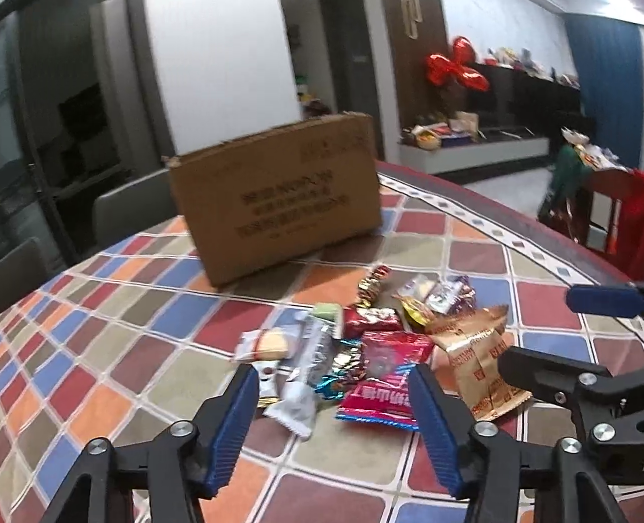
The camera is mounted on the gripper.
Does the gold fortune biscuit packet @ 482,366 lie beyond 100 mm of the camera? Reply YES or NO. YES.
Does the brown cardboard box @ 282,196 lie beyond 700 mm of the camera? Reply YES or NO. NO.
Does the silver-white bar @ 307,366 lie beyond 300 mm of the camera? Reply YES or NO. NO.
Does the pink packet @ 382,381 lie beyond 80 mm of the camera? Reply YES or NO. YES.
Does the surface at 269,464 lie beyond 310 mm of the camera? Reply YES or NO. NO.
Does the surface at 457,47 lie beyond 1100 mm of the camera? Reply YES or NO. YES.
